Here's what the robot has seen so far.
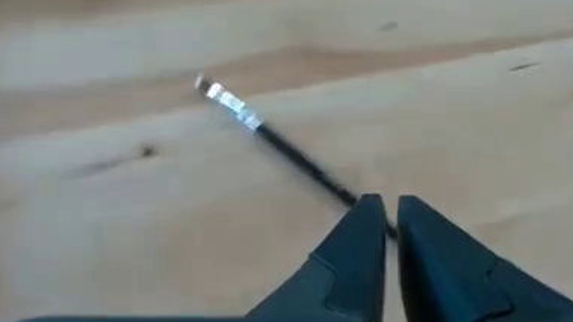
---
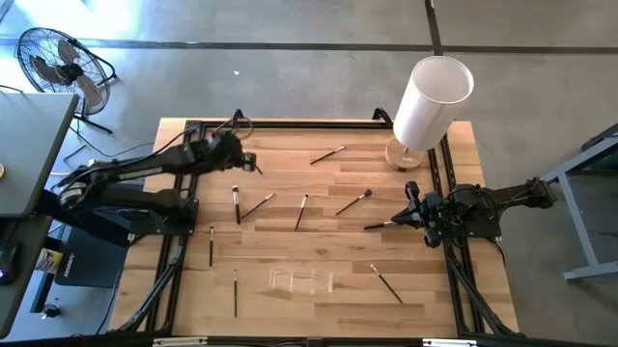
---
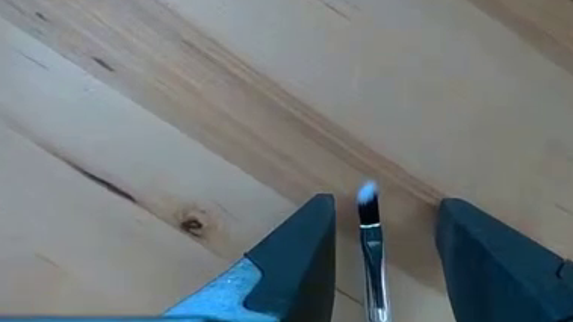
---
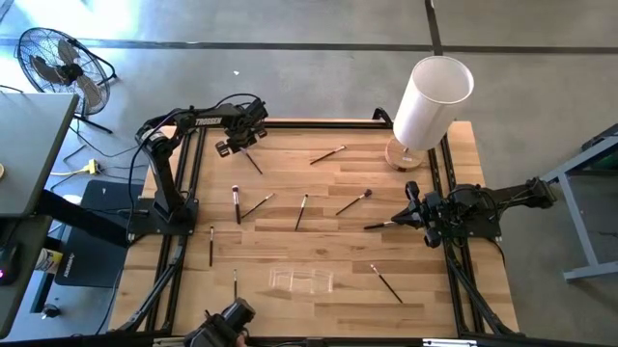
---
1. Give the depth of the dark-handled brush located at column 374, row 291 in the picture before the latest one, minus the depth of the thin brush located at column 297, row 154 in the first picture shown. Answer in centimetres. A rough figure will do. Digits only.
-13
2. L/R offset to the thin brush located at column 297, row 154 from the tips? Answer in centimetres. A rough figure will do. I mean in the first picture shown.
4 left
